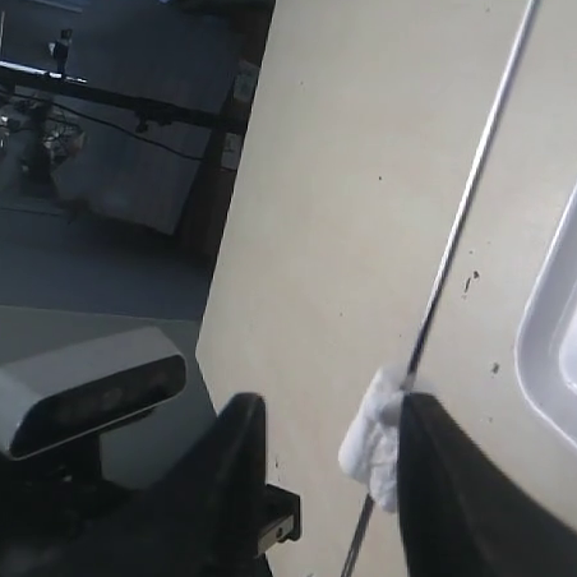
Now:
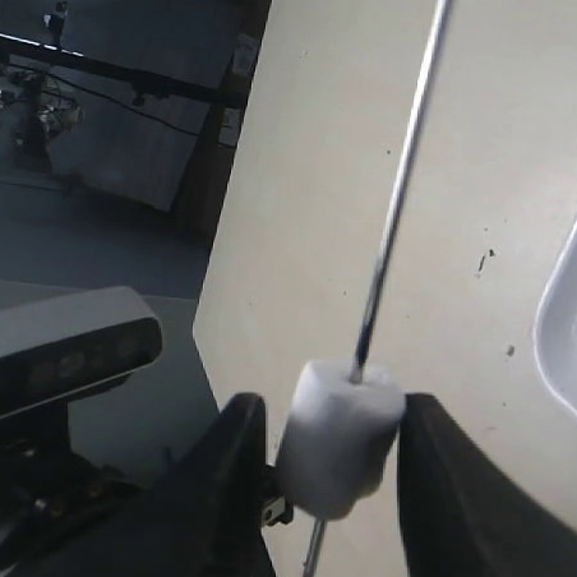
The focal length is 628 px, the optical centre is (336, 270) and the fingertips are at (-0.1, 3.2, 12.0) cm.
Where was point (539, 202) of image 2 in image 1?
[518, 226]
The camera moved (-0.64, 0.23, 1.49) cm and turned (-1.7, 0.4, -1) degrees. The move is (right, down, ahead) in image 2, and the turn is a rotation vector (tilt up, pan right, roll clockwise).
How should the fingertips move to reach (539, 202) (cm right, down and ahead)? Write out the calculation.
Match in image 1: (518, 226)
Lens distortion: small
Without the rotation = (518, 226) rotated by (1.7, -0.4, 1) degrees = (515, 210)
Disparity in x = 515 - 539 = -24 px
Pixels from centre = 515 - 336 = 179 px
Depth = (focal length * move right - pixels from centre * move ahead) / disparity = (628 * (-0.64) - 179 * 1.49) / (-24) = (-401.92 - 266.71) / (-24) = -668.63 / (-24) = 27.9 cm
Right of the camera = (x - centre x) * depth / focal length = (539 - 336) * 27.9 / 628 = 9.0 cm
Down from the camera = (y - centre y) * depth / focal length = (202 - 270) * 27.9 / 628 = -3.0 cm
From the fingertips = (right, down, depth) - fingertips = (9.0, -3.0, 27.9) - (-0.1, 3.2, 12.0) = (9.1, -6.2, 15.9) cm
Is that point where the fingertips would close? no
